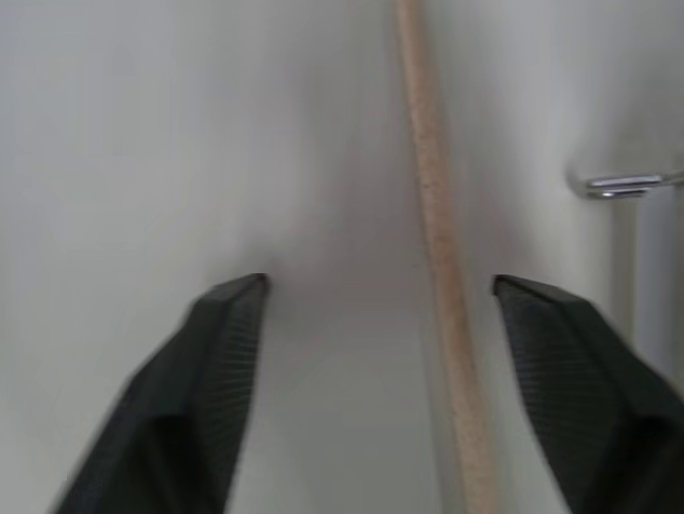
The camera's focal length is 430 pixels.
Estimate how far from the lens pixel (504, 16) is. About 10.8 cm.
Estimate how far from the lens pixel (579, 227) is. About 10.6 cm.
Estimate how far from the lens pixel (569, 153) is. About 10.7 cm.
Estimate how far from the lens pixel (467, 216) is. About 10.3 cm.
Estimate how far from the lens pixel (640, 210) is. About 10.5 cm.
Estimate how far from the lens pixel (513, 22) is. About 10.8 cm.
